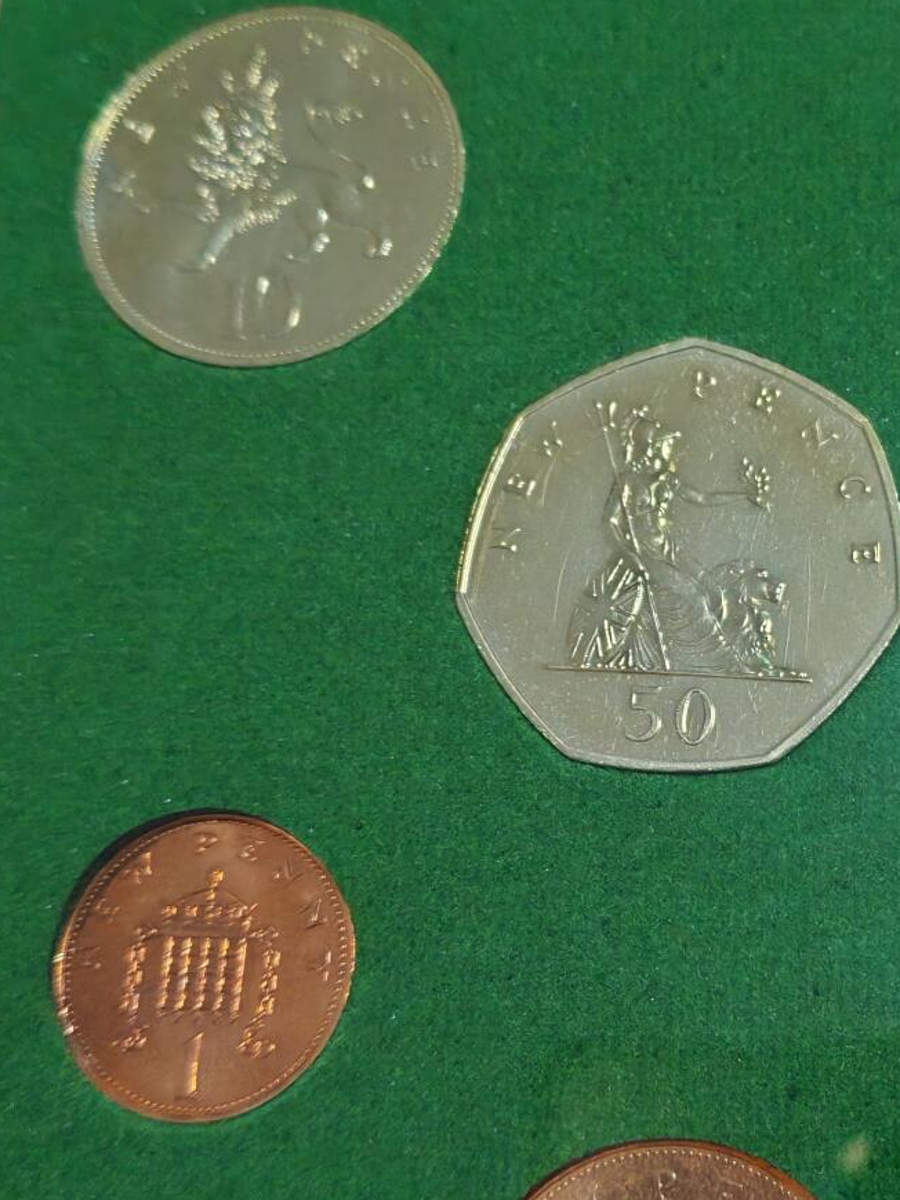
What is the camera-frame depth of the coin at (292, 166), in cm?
14.2
